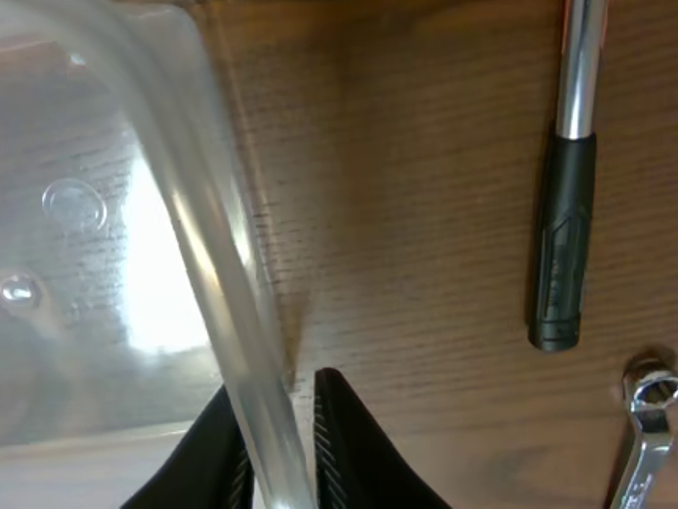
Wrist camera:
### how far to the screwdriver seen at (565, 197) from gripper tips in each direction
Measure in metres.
0.088 metres to the right / 0.014 metres up / 0.073 metres forward

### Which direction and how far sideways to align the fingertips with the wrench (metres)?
0.145 metres to the right

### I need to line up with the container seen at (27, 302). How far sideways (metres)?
0.089 metres to the left

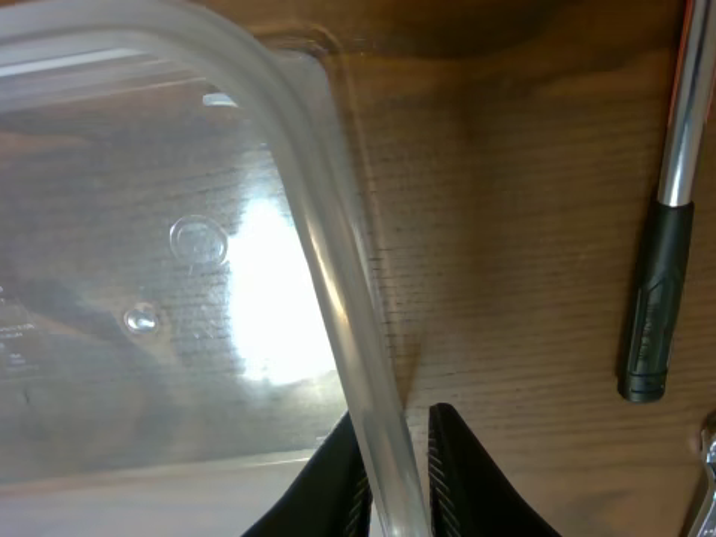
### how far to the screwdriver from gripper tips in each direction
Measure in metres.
0.087 metres to the right / 0.018 metres up / 0.073 metres forward

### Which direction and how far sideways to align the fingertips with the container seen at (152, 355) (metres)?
0.094 metres to the left

